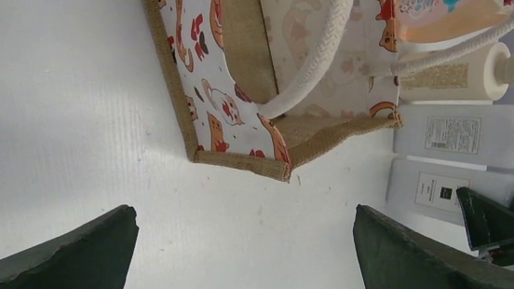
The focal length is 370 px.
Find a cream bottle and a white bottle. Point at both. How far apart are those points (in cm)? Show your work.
Cream bottle: at (481, 75), depth ≈ 42.5 cm
White bottle: at (483, 134), depth ≈ 44.1 cm
Difference across the image ≈ 6.9 cm
Depth difference = 44.1 − 42.5 = 1.6 cm
Straight-line distance = √(difference across the image² + depth difference²) = √(6.9² + 1.6²) = 7.1 cm
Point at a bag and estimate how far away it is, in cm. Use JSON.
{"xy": [287, 49], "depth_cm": 38.1}
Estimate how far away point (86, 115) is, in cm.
32.0
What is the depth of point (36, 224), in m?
0.31
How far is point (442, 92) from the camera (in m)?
0.47
